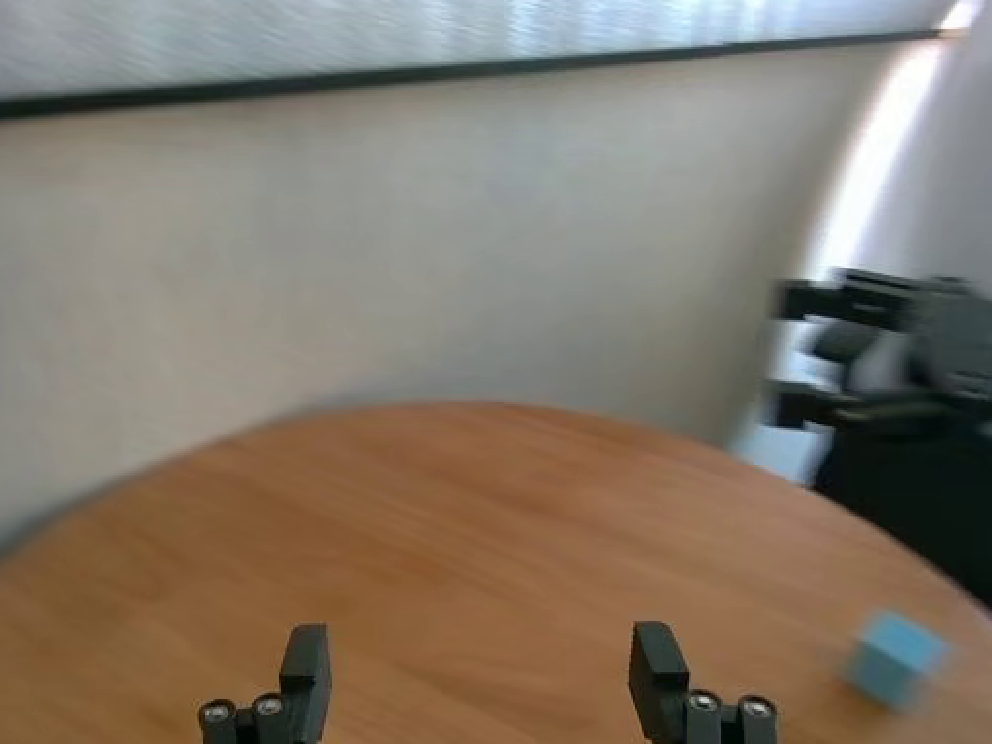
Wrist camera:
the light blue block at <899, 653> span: 0.043 m.
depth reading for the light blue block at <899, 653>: 0.370 m.
